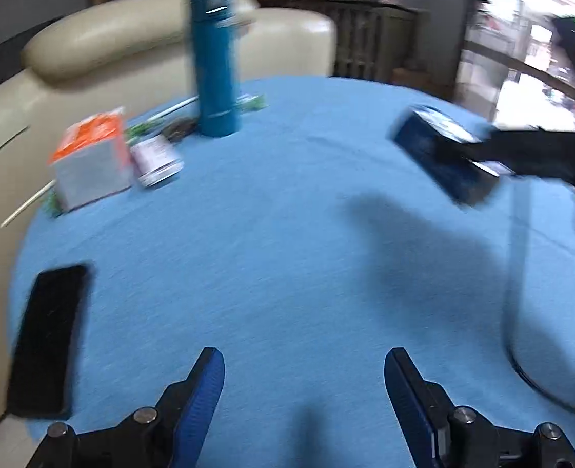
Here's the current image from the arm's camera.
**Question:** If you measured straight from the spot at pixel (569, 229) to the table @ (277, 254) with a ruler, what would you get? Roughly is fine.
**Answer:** approximately 399 mm

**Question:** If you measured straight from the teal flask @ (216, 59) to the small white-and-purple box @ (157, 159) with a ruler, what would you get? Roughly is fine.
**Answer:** approximately 153 mm

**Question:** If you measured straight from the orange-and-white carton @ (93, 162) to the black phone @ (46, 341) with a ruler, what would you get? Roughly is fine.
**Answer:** approximately 202 mm

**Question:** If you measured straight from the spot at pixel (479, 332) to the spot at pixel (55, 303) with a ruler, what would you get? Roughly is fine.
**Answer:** approximately 345 mm

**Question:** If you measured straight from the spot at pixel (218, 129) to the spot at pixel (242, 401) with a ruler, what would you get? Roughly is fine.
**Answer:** approximately 370 mm

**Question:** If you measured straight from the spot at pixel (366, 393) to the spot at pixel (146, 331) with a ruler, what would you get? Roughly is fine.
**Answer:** approximately 157 mm

